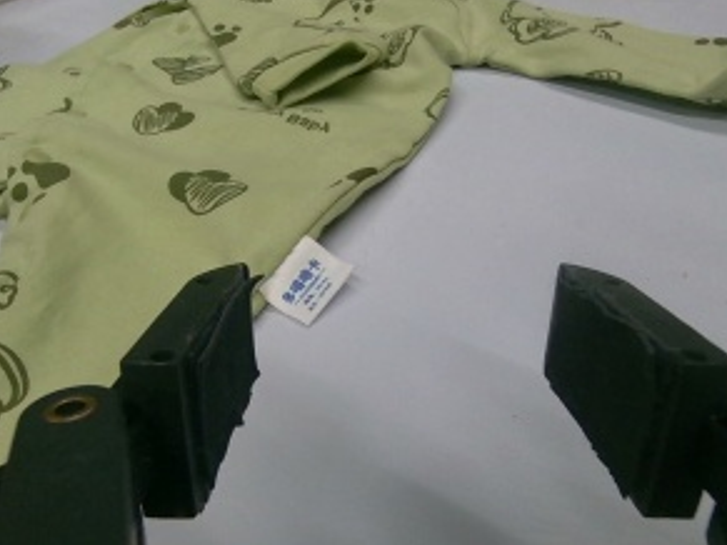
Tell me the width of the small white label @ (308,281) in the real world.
0.020 m wide.

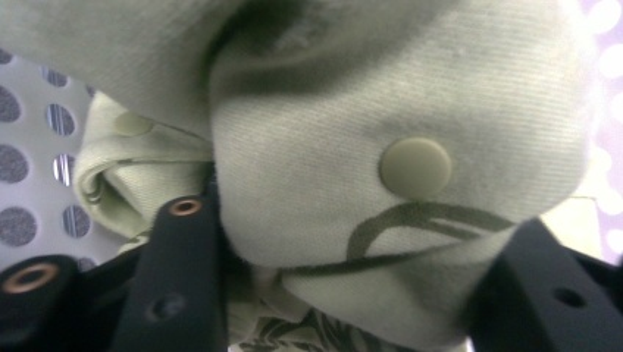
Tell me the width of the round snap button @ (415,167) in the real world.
0.013 m wide.

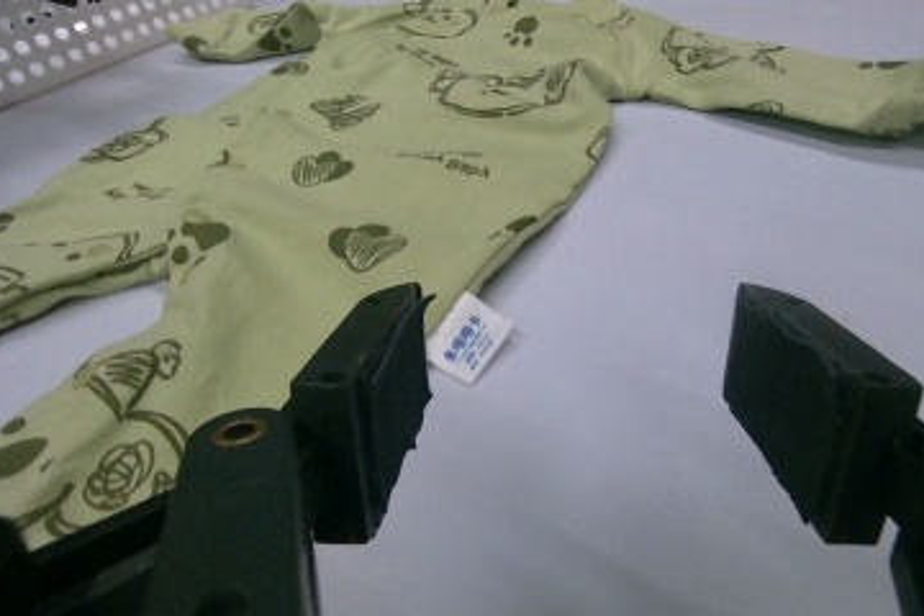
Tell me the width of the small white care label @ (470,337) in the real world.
0.021 m wide.

